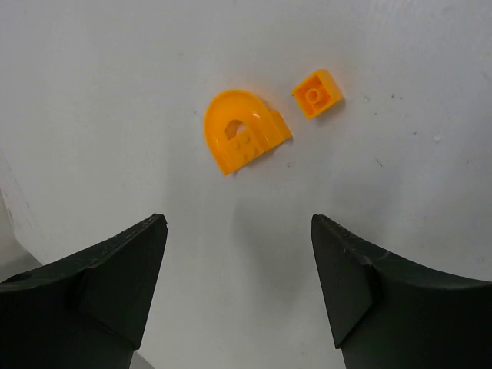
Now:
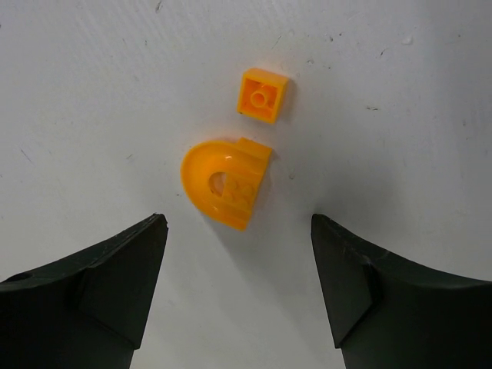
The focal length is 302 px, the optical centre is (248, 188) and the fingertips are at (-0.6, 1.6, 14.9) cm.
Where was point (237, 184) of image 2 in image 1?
[248, 140]
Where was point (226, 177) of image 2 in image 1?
[243, 129]
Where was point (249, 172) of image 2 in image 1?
[263, 138]
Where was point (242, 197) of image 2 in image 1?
[243, 153]
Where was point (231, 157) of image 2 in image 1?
[257, 117]
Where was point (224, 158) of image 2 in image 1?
[252, 114]
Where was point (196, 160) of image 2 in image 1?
[231, 99]
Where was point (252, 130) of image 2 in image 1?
[288, 112]
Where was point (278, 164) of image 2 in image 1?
[287, 148]
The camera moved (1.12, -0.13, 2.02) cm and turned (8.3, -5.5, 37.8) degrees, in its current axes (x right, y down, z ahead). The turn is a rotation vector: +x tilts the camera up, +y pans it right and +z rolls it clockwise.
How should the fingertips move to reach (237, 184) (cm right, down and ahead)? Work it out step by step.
Same point in image 1: (248, 140)
Lens distortion: small
With the camera's turn undone = (248, 140) rotated by (-8.3, 5.5, -37.8) degrees = (260, 182)
Disparity in x = 260 - 237 = 23 px
Pixels from centre = 260 - 248 = 12 px
Depth = (focal length × move right - pixels from centre × move ahead) / disparity = (302 × 1.12 - 12 × 2.02) / 23 = (338.24 - 24.24) / 23 = 314 / 23 = 13.7 cm
Right of the camera = (x - centre x) × depth / focal length = (237 - 248) × 13.7 / 302 = -0.5 cm
Down from the camera = (y - centre y) × depth / focal length = (184 - 188) × 13.7 / 302 = -0.2 cm
From the fingertips = (right, down, depth) - fingertips = (-0.5, -0.2, 13.7) - (-0.6, 1.6, 14.9) = (0.1, -1.8, -1.2) cm
Between the fingers? no
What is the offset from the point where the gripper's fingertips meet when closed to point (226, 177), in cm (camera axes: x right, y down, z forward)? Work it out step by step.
Same point in image 1: (243, 129)
Lens distortion: small
With the camera's turn undone = (243, 129) rotated by (-8.3, 5.5, -37.8) degrees = (249, 176)
Disparity in x = 249 - 226 = 23 px
Pixels from centre = 249 - 248 = 1 px
Depth = (focal length × move right - pixels from centre × move ahead) / disparity = (302 × 1.12 - 1 × 2.02) / 23 = (338.24 - 2.02) / 23 = 336.22 / 23 = 14.6 cm
Right of the camera = (x - centre x) × depth / focal length = (226 - 248) × 14.6 / 302 = -1.1 cm
Down from the camera = (y - centre y) × depth / focal length = (177 - 188) × 14.6 / 302 = -0.5 cm
From the fingertips = (right, down, depth) - fingertips = (-1.1, -0.5, 14.6) - (-0.6, 1.6, 14.9) = (-0.5, -2.1, -0.3) cm
Between the fingers? maybe
